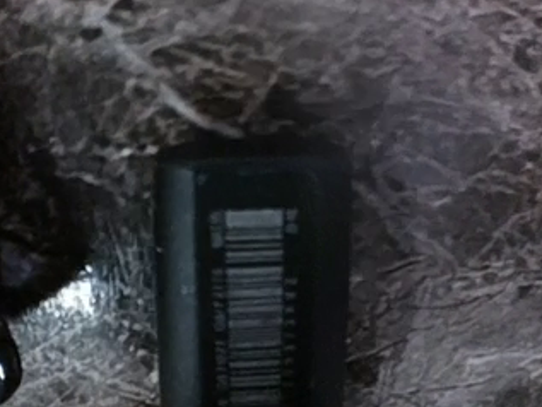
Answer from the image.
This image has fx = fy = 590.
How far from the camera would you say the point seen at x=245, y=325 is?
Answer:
73 mm
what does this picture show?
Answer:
A blurry close-up of a black object with a barcode on a marble-patterned surface.
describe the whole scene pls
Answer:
A black rectangular object with rounded corners lies on a brown and grey marbled surface, running off the bottom of the frame. A pale barcode-style label runs along its face. Dark shapes show at the left edge, with a bright reflection on the surface beside them, and the image is dim and blurry.
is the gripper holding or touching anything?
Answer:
Nothing that can be seen
